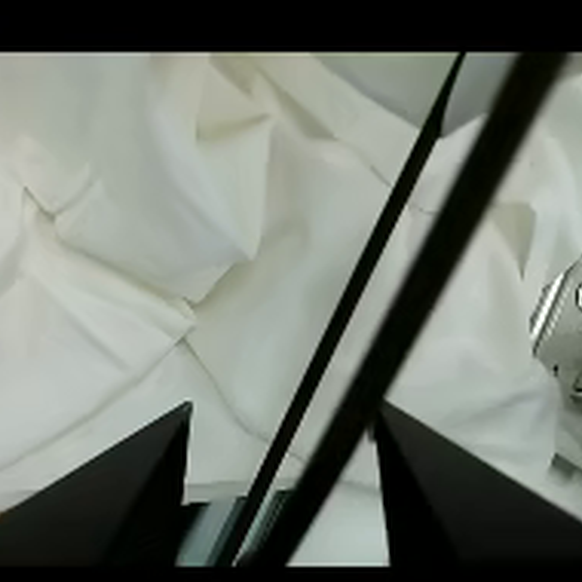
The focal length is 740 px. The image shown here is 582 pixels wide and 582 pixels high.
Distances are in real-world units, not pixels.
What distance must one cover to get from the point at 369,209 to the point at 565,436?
0.599 feet

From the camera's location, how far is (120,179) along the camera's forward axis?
0.985 ft

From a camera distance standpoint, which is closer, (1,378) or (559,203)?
(1,378)

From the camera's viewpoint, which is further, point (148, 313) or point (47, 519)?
point (148, 313)

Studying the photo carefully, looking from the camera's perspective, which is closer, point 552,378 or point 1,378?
point 1,378

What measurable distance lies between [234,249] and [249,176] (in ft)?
0.115

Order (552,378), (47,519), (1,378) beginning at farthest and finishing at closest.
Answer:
(552,378) > (1,378) > (47,519)

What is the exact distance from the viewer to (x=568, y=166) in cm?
41.3

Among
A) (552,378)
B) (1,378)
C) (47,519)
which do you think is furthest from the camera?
(552,378)

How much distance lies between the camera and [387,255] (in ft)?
1.192

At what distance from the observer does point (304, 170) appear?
1.132 feet

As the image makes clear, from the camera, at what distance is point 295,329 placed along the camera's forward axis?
1.099ft

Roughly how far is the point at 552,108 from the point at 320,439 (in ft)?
0.755

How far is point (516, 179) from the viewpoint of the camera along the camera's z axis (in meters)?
0.392

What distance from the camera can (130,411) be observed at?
0.303m

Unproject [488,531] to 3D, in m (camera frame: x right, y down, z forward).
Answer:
(0.021, 0.025, 0.077)

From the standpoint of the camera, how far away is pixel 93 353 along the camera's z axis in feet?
0.970

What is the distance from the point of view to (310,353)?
0.336 metres

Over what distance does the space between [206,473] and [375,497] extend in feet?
0.314

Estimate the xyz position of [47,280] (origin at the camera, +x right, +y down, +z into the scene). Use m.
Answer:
(-0.096, -0.004, 0.288)

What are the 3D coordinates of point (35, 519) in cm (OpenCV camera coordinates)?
(-2.8, 2.5, 7.9)

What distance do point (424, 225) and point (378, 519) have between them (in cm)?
15.0

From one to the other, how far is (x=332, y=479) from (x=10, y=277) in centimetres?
17.3
